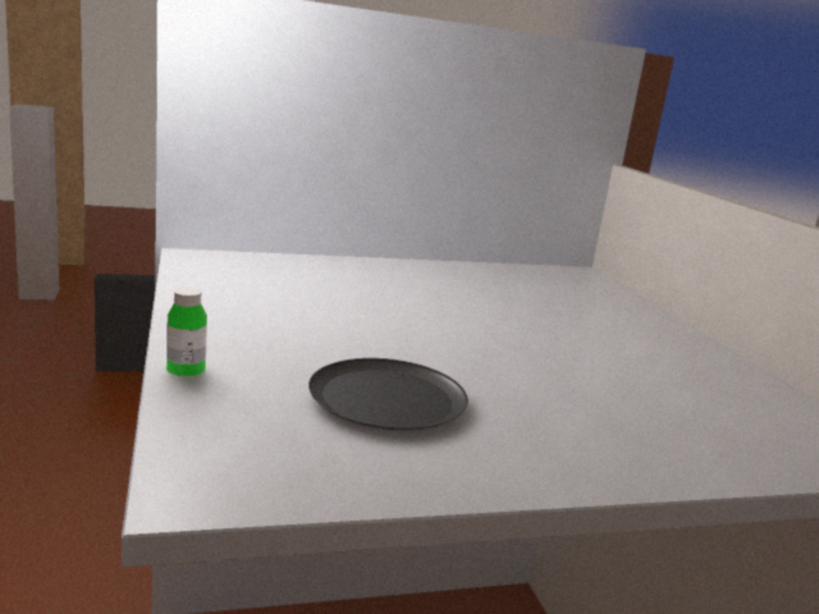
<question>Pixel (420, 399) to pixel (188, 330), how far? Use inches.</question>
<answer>10.5</answer>
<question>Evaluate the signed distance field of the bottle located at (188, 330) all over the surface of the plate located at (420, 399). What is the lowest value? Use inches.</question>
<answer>4.8</answer>
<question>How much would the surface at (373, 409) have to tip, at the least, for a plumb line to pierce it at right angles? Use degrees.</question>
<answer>0</answer>
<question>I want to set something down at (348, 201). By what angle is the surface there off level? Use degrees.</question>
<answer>90</answer>
